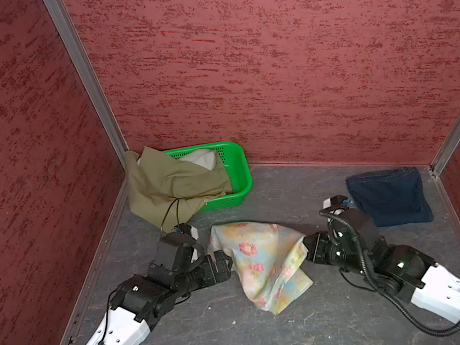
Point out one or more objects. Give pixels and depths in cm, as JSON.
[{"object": "blue denim skirt", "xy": [384, 197], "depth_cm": 112.5}, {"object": "green plastic basket", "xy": [236, 162], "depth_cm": 118.6}]
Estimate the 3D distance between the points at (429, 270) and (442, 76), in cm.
74.3
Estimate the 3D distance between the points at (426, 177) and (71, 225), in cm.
120.8
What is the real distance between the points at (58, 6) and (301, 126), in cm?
75.5
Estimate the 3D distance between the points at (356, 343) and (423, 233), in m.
0.443
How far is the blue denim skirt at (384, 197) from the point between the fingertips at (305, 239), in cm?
49.8
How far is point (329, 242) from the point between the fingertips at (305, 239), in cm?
10.9
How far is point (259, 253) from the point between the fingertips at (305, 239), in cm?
18.9
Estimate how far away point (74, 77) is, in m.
0.936
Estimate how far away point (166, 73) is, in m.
0.983
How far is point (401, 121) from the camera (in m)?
1.122
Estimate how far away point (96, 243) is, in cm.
105.8
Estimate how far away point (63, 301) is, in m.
0.869
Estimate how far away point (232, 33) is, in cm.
88.3
